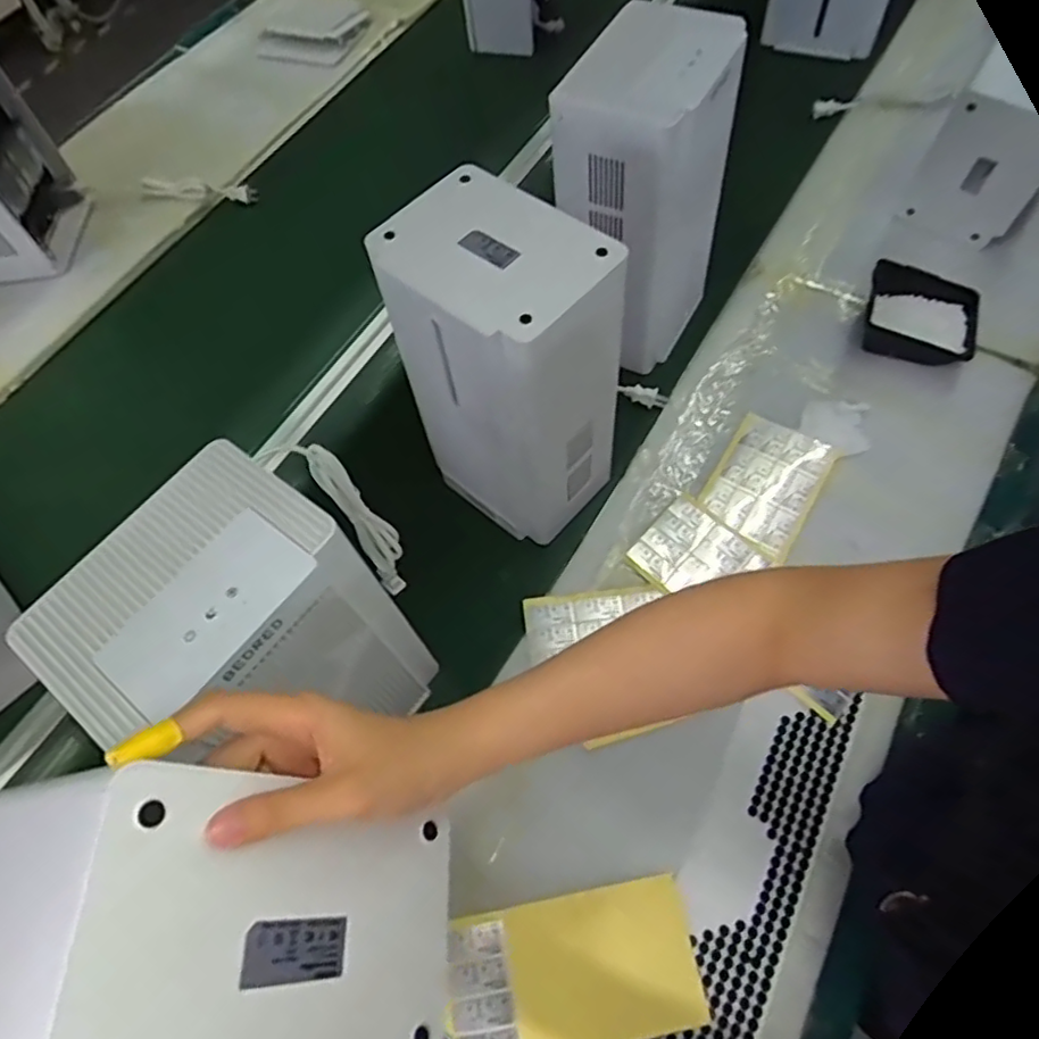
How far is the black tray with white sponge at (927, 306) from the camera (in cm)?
87.8
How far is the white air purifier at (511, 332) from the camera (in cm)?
71.7
